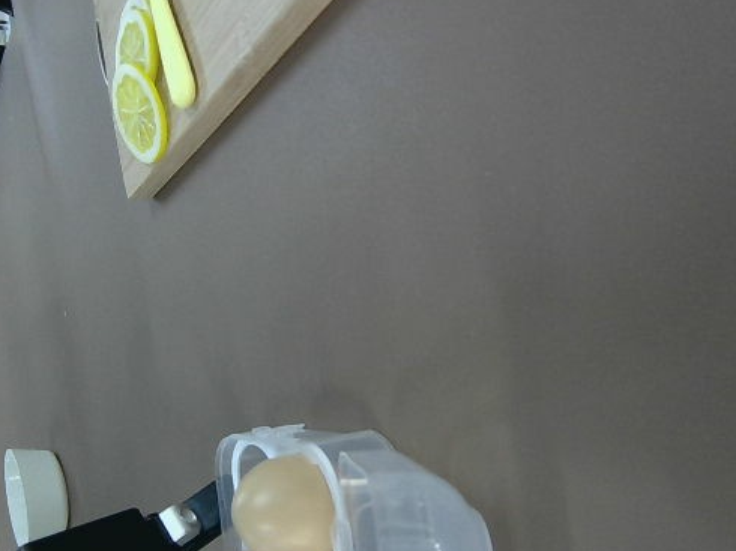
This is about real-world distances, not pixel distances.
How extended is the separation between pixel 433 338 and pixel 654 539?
0.099 metres

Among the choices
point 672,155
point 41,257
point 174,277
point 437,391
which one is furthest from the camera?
point 41,257

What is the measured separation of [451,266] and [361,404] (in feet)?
0.273

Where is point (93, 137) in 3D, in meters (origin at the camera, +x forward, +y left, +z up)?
(0.565, 0.225, 0.114)

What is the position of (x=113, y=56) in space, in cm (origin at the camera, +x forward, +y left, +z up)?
(45.1, 16.6, 14.3)

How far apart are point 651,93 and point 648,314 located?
58mm

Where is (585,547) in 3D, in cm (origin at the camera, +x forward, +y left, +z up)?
(21.1, -6.6, -8.2)

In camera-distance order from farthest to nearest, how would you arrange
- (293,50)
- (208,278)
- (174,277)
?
(174,277), (208,278), (293,50)

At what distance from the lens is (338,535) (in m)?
0.219

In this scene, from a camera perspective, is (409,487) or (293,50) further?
(293,50)

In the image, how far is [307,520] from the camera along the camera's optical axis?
228 millimetres

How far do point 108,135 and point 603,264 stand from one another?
43.9 centimetres

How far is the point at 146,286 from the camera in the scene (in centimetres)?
49.5

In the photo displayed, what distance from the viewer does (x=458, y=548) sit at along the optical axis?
0.215 meters

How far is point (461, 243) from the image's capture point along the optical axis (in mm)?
244

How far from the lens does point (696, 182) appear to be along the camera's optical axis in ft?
0.587

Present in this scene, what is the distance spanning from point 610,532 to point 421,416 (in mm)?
83

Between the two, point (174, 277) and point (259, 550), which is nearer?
point (259, 550)

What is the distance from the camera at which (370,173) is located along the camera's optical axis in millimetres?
282

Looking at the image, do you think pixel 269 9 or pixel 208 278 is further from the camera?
pixel 208 278

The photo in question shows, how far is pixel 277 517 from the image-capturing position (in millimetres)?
229

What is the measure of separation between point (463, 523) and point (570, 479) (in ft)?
0.117

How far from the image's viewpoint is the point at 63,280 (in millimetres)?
682
